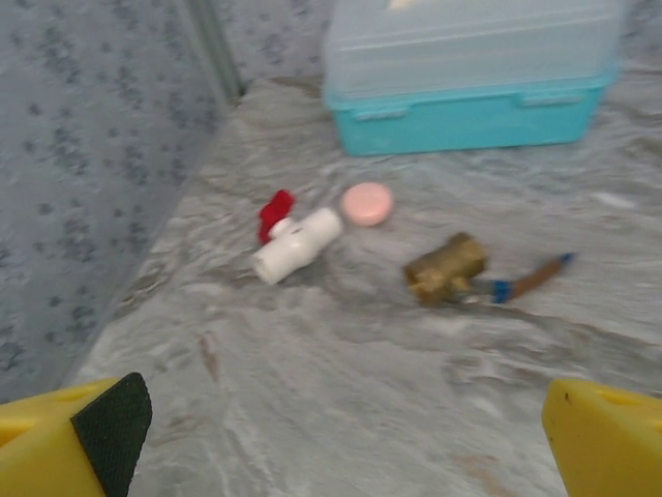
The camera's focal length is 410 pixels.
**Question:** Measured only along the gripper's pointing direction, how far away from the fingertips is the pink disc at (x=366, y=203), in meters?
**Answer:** 0.291 m

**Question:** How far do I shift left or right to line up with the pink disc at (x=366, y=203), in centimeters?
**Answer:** right: 2.4 cm

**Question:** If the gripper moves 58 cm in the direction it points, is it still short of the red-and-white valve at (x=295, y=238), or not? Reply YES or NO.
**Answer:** NO

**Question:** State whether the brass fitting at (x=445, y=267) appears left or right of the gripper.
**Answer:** right

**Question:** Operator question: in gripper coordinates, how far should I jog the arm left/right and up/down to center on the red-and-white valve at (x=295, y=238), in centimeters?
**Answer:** left: 3.8 cm, then down: 6.7 cm

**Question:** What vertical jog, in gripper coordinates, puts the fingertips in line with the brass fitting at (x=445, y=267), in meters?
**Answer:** down: 0.070 m

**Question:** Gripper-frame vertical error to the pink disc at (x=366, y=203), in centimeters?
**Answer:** down: 5.3 cm

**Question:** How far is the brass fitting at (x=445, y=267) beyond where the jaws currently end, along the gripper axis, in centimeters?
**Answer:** 19.8 cm

